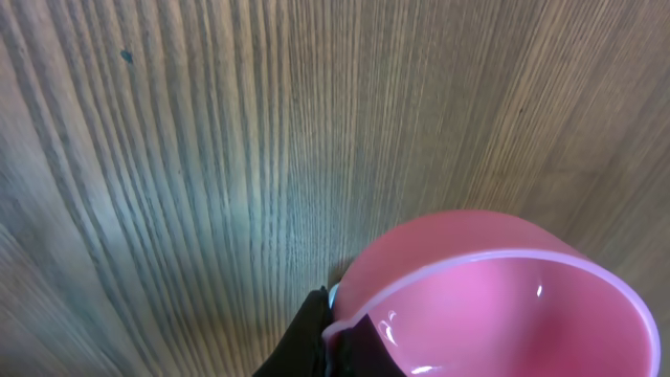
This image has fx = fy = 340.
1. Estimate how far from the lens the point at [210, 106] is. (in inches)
6.3
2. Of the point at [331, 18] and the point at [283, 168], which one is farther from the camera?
point at [283, 168]
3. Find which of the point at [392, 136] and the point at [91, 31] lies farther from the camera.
point at [392, 136]
